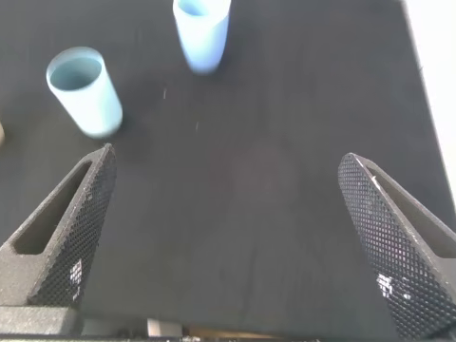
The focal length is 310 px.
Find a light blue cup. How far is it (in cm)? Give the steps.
Pixel: (199, 47)
Edge pixels: (179, 37), (226, 37)
Size in the image = 226 − 179 = 47 px
Physical size ≈ 6.9 cm
Distance from the camera = focal length × physical size ÷ size in the image = 310 × 6.9 ÷ 47 = 45.5 cm
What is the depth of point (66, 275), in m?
0.083
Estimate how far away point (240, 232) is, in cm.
38.5
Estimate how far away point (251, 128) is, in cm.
44.8
